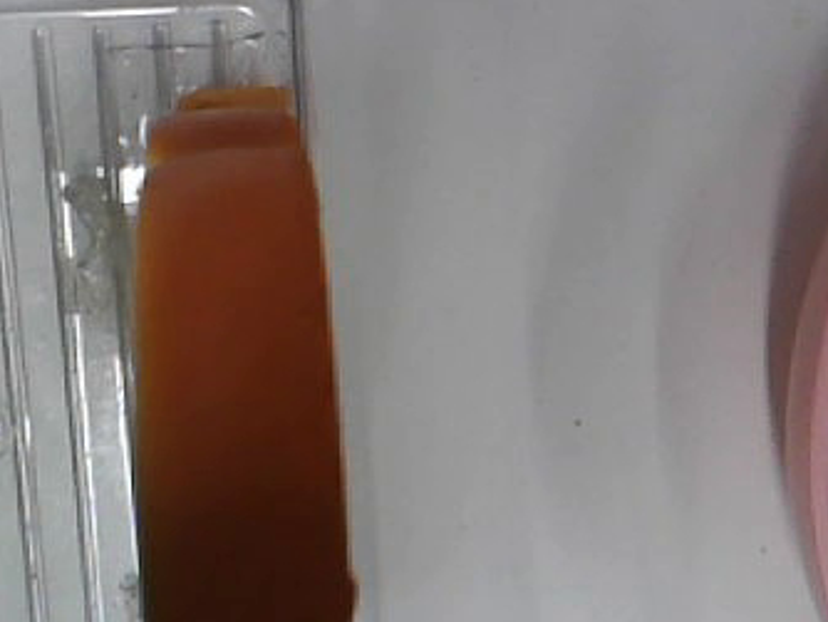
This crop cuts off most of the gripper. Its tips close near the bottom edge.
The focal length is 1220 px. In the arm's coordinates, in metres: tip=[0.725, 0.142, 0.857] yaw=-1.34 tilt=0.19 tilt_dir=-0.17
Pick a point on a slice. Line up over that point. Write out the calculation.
Slice: pixel (236, 415)
Where the gripper would land: (388, 614)
Offset right in the image ≈ -0.014 m
Offset up in the image ≈ 0.023 m
Image right, in the arm's axes = (cos(yaw), sin(yaw)) = (cos(-1.34), sin(-1.34)) = (0.229, -0.973)
Image up, in the arm's axes = (-sin(yaw), cos(yaw)) = (0.973, 0.229)
Move = offset right × image right + offset up × image up = -0.014 × (0.229, -0.973) + 0.023 × (0.973, 0.229) = (0.019, 0.019) m
Target = tip + move = (0.725, 0.142) + (0.019, 0.019) = (0.744, 0.161) m
Length of the move = √(0.019² + 0.019²) = 0.027 m
Already lined up (within 0.02 m)? 0.027 ≥ 0.02, so no
